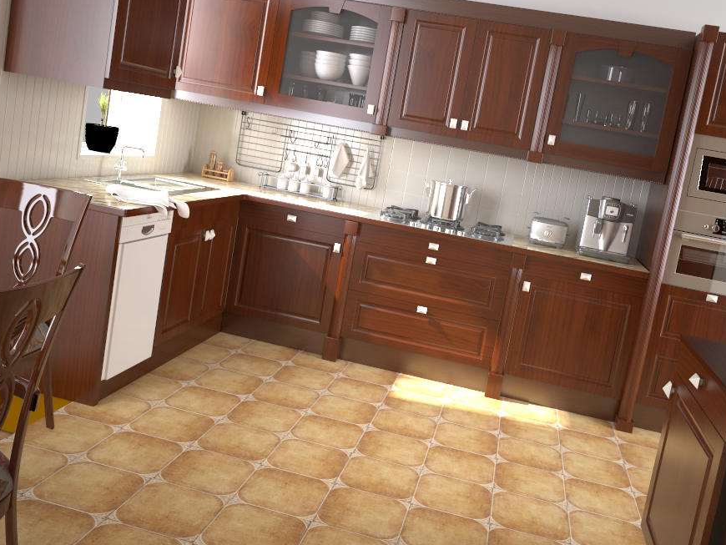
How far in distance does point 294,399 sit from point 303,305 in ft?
2.51

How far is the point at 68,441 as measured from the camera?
2.72 m

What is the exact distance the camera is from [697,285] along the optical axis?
3647mm

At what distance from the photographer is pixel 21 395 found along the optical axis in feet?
4.82

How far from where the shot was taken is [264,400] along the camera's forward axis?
11.1 feet

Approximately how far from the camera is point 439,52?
385cm

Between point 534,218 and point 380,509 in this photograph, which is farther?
point 534,218

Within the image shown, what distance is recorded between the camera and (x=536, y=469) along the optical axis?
313cm

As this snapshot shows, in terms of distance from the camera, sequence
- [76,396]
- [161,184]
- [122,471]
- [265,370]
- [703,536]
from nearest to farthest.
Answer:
[703,536] → [122,471] → [76,396] → [265,370] → [161,184]

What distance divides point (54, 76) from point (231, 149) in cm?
183

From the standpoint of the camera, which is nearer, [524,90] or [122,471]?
[122,471]

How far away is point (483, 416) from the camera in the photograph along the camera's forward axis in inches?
143

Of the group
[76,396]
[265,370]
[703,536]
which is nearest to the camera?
[703,536]

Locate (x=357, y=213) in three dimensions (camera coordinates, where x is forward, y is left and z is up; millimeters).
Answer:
(4049, 29, 327)

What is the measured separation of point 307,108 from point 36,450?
2.24 metres

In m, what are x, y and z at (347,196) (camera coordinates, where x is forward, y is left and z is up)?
(4.56, 0.10, 0.47)

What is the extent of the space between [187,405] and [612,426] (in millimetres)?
2118

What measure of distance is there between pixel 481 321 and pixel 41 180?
2.24 m

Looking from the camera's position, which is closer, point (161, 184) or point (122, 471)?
point (122, 471)

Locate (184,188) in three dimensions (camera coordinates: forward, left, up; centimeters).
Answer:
(400, 96, 46)

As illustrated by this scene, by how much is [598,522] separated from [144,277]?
206cm

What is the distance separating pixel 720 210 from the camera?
3.57 m

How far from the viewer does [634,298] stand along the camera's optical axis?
3718 millimetres
